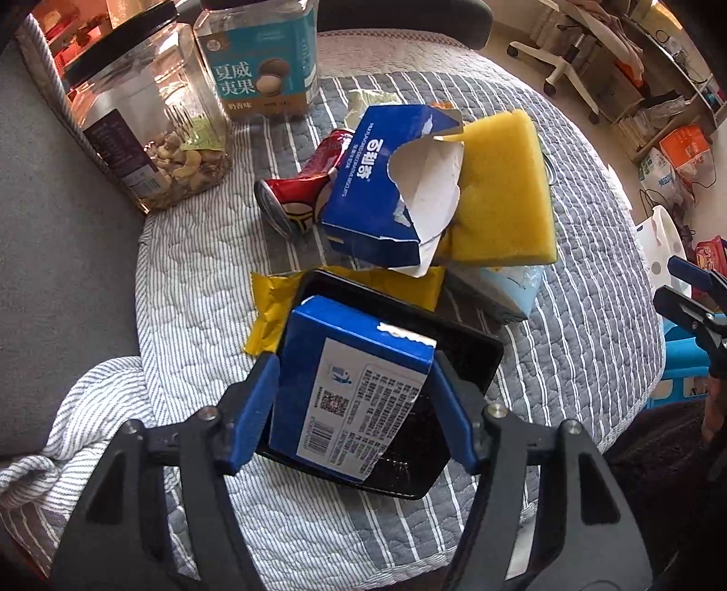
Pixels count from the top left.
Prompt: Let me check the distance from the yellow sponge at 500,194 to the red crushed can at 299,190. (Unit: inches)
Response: Around 5 in, point to point.

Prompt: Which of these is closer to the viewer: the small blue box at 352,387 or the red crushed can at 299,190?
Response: The nearer one is the small blue box.

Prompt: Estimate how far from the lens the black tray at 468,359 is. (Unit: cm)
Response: About 14 cm from the camera.

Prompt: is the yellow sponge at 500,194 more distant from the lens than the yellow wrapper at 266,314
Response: no

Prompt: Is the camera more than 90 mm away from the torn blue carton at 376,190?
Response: yes

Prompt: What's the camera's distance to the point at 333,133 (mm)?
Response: The camera is 184 mm from the point at 333,133.

